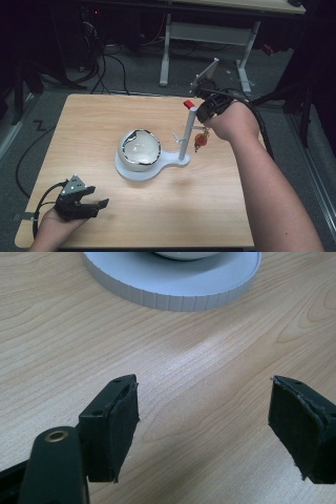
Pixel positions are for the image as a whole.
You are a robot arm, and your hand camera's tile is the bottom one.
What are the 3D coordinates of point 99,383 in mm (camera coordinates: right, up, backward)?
(-43, -4, -147)

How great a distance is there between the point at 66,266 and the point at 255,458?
20.8 cm

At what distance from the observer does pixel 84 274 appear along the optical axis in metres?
0.195

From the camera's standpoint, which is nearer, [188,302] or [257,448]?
[257,448]

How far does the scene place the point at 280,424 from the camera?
0.293 feet

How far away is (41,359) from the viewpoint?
6.00 inches

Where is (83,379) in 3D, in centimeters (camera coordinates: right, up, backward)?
(-5.3, -0.1, -14.8)

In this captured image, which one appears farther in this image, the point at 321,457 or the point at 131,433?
the point at 131,433

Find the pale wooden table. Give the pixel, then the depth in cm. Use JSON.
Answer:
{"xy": [39, 347], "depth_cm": 15.7}

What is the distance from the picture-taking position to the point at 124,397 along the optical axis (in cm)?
8.4

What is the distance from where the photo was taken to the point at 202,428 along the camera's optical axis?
13.8cm

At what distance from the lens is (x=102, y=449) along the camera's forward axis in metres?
0.070

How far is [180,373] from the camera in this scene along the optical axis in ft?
0.511

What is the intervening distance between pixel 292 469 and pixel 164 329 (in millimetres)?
127

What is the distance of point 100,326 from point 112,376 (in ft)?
0.144

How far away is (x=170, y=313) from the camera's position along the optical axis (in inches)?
7.17

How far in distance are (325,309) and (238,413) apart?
14.7 cm

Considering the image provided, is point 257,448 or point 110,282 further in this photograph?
point 110,282
